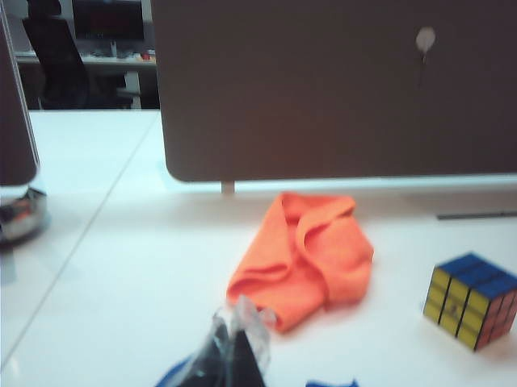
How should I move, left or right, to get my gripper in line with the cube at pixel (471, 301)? Right.
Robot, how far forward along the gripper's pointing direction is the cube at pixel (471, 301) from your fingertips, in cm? 17.6 cm.
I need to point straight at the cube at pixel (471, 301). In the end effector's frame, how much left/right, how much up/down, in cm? 19.0 cm right, 16.2 cm down.
